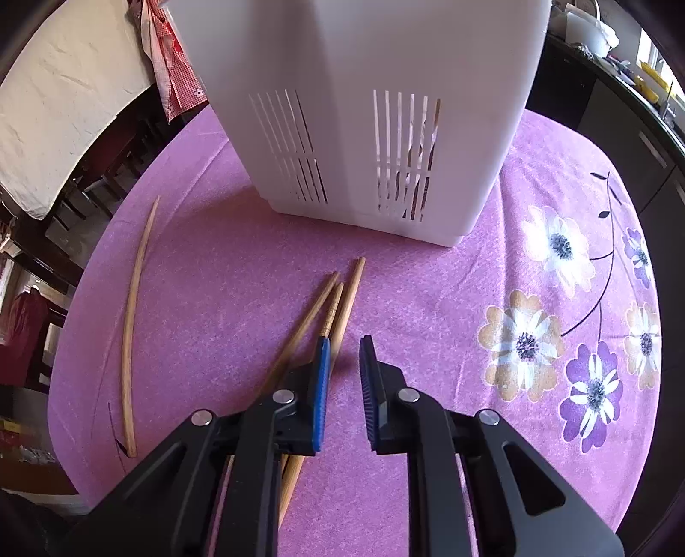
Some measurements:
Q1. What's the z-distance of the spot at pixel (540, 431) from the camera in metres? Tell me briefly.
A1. Roughly 0.097m.

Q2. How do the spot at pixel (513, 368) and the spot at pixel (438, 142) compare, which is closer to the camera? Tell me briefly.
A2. It looks like the spot at pixel (438, 142) is nearer.

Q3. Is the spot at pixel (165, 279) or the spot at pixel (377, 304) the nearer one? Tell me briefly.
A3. It looks like the spot at pixel (377, 304) is nearer.

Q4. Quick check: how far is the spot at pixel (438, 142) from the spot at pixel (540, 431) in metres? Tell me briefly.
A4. Estimated: 0.156m.

